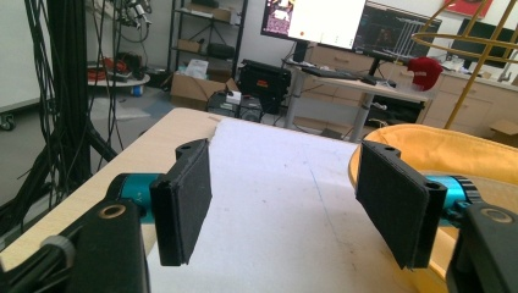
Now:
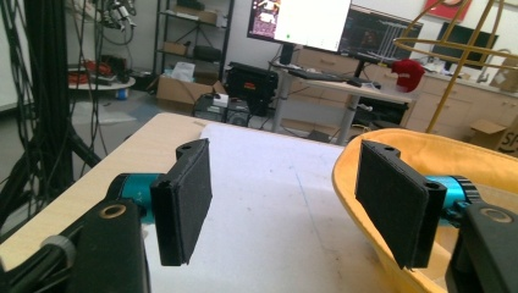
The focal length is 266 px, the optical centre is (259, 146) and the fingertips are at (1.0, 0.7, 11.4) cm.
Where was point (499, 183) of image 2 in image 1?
out of view
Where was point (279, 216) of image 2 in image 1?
[294, 209]
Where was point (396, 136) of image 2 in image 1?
[413, 131]
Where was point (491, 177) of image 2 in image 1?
[512, 174]
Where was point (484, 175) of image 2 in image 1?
[505, 172]
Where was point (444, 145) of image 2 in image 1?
[463, 142]
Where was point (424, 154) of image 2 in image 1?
[442, 150]
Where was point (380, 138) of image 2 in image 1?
[396, 133]
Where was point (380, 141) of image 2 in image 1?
[396, 136]
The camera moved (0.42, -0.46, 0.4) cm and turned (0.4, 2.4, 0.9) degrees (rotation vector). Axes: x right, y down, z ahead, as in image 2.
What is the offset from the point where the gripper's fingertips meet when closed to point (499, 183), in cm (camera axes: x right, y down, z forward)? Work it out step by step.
Match in image 1: out of view, so can't triangulate
Depth by eye ~ 21.6 cm
Right of the camera ~ 19.7 cm
Down from the camera ~ 3.1 cm
From the fingertips = (right, down, depth) - fingertips = (19.7, 3.1, 21.6) - (1.0, 0.7, 11.4) = (18.7, 2.4, 10.2) cm
If I closed now, would that point be between the fingertips? no
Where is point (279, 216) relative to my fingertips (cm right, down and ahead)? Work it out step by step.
Match in image 1: (294, 209)
Lens distortion: small
Corrected for the turn = (294, 209) rotated by (-0.4, -2.4, -0.9) degrees = (284, 210)
Parallax in y = 210 - 216 = -6 px, too small to triangulate
Depth by eye ~ 24.3 cm
Right of the camera = (x - centre x) * depth / focal length = (279 - 259) * 24.3 / 266 = 1.8 cm
Down from the camera = (y - centre y) * depth / focal length = (216 - 146) * 24.3 / 266 = 6.4 cm
From the fingertips = (right, down, depth) - fingertips = (1.8, 6.4, 24.3) - (1.0, 0.7, 11.4) = (0.8, 5.7, 12.9) cm
If I closed now, would that point be between the fingertips? no
